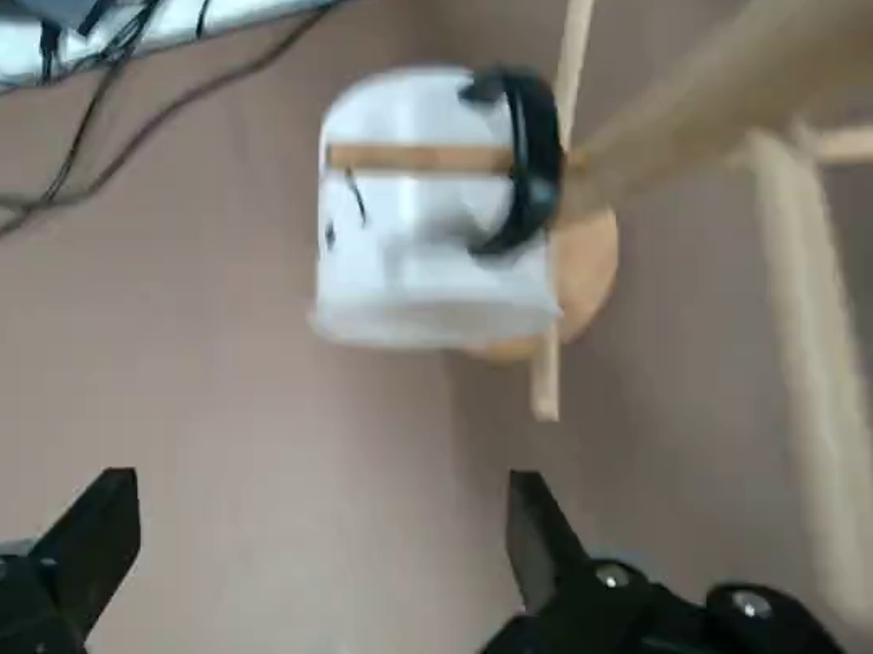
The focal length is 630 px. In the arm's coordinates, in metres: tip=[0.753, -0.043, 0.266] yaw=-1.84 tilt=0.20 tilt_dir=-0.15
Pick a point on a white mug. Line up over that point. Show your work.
White mug: pixel (414, 226)
Spot straight below the gripper: (364, 380)
Error right in the picture ≈ 0.023 m
Error up in the picture ≈ 0.068 m
Picture right, in the arm's axes = (cos(yaw), sin(yaw)) = (cos(-1.84), sin(-1.84)) = (-0.266, -0.964)
Picture up, in the arm's axes = (-sin(yaw), cos(yaw)) = (0.964, -0.266)
Move = error right · picture right + error up · picture up = 0.023 · (-0.266, -0.964) + 0.068 · (0.964, -0.266) = (0.059, -0.040) m
New position = tip + move = (0.753, -0.043) + (0.059, -0.040) = (0.812, -0.083) m
Length of the move = √(0.059² + (-0.040)²) = 0.071 m
Lined up before moving (within 0.02 m)? 0.071 ≥ 0.02, so no
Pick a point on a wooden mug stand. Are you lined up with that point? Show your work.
Wooden mug stand: pixel (586, 267)
Spot straight below the gripper: (364, 380)
Error right in the picture ≈ 0.142 m
Error up in the picture ≈ 0.073 m
Picture right, in the arm's axes = (cos(yaw), sin(yaw)) = (cos(-1.84), sin(-1.84)) = (-0.266, -0.964)
Picture up, in the arm's axes = (-sin(yaw), cos(yaw)) = (0.964, -0.266)
Move = error right · picture right + error up · picture up = 0.142 · (-0.266, -0.964) + 0.073 · (0.964, -0.266) = (0.033, -0.156) m
New position = tip + move = (0.753, -0.043) + (0.033, -0.156) = (0.786, -0.199) m
Length of the move = √(0.033² + (-0.156)²) = 0.159 m
Lined up (within 0.02 m)? 0.159 ≥ 0.02, so no
